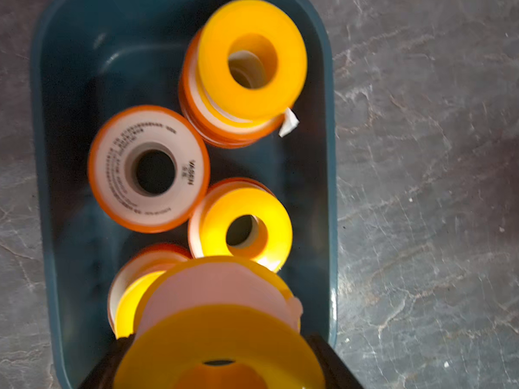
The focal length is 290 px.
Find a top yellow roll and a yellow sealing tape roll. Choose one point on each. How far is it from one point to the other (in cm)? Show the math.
Top yellow roll: at (249, 30), depth ≈ 15.2 cm
Yellow sealing tape roll: at (237, 197), depth ≈ 17.8 cm
Gap in the image plane ≈ 8.2 cm
Depth gap = 17.8 - 15.2 = 2.6 cm
Distance = √(gap in the image plane² + depth gap²) = √(8.2² + 2.6²) = 8.6 cm
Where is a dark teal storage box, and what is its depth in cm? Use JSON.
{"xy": [120, 23], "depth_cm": 18.6}
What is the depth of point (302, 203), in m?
0.199
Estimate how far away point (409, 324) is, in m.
0.257
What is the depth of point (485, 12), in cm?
24.8
